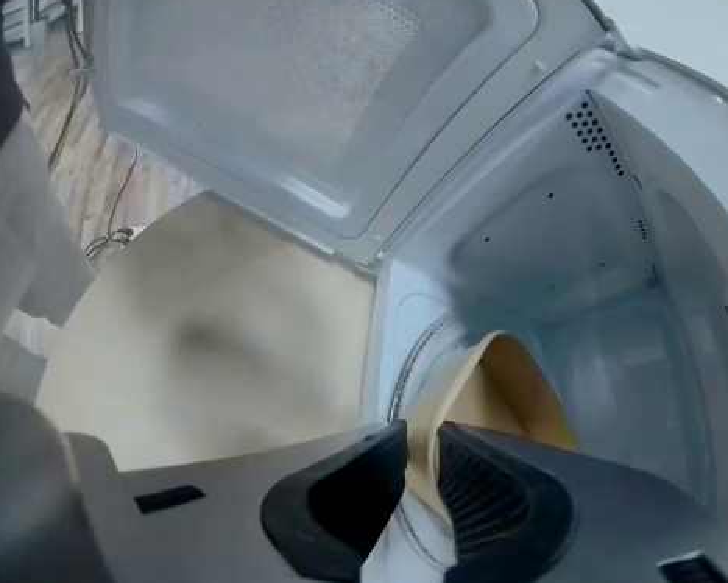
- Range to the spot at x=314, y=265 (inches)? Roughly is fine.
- 9 in
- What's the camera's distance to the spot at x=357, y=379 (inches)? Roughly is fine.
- 8 in
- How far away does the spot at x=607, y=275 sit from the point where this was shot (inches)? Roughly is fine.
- 7 in
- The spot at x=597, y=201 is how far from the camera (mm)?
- 119 mm
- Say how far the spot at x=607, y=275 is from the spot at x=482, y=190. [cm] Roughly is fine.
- 20 cm
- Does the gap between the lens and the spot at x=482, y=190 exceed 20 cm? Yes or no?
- no
